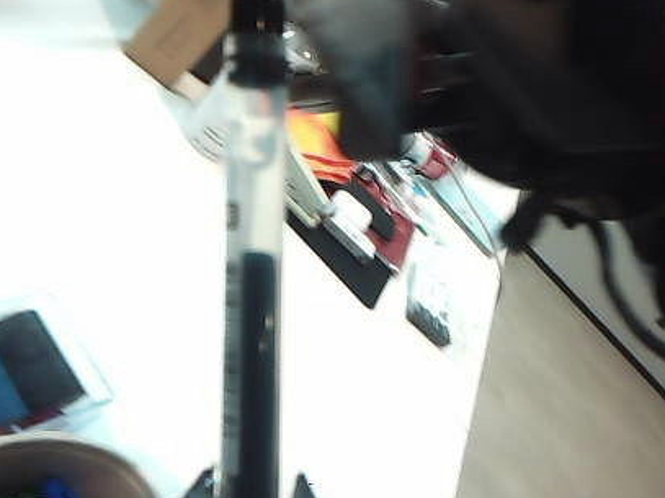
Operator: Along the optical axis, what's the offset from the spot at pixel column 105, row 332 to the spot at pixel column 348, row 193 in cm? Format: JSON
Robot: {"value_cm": 45}
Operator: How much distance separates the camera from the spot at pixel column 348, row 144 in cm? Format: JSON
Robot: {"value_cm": 23}
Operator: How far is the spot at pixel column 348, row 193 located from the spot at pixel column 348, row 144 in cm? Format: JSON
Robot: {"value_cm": 73}
